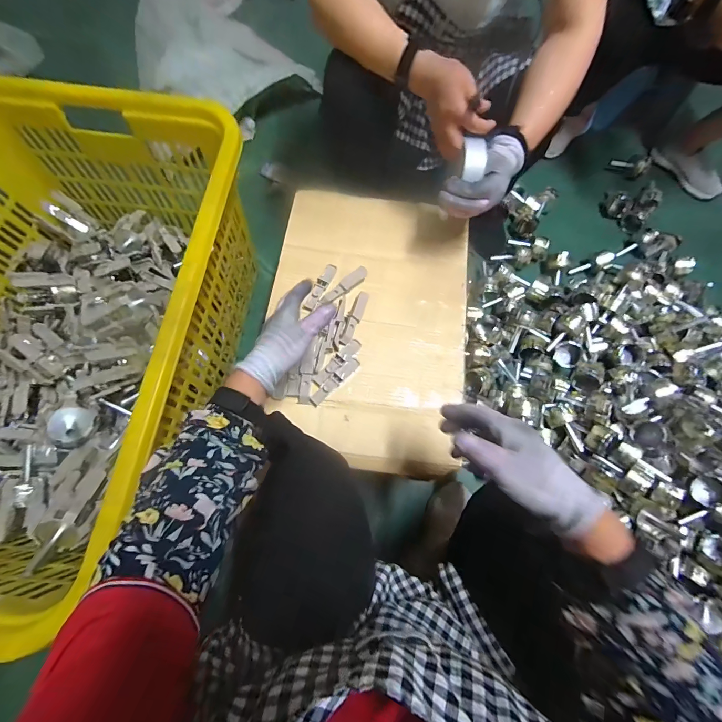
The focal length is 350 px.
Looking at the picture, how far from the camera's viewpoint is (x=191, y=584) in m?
0.29

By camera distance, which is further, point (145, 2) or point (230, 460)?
point (145, 2)

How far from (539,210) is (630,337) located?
1.398ft

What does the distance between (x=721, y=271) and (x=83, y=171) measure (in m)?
1.62

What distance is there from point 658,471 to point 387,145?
888 mm

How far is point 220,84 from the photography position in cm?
99.6

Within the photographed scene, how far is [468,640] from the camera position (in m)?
0.40

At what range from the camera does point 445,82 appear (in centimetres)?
49.6

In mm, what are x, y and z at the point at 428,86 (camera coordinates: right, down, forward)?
(99, -403, 508)

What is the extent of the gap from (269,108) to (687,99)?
1227mm

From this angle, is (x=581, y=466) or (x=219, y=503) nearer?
(x=219, y=503)

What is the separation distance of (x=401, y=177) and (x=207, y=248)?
51.7cm

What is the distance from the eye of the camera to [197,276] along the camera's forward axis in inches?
19.72

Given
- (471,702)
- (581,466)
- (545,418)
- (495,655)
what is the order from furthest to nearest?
(545,418) → (581,466) → (495,655) → (471,702)

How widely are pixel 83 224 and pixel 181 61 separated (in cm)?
64.6

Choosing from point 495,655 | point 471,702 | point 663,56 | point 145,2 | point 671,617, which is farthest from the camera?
point 145,2

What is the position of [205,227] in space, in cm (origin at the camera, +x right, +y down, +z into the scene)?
(-23.9, -20.5, 53.1)

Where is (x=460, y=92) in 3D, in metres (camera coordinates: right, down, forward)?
(0.141, -0.383, 0.494)

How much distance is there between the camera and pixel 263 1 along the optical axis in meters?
1.25

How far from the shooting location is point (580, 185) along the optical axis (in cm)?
110.4

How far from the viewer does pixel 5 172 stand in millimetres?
699

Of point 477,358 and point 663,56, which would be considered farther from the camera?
point 663,56

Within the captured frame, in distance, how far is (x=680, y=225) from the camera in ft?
3.39
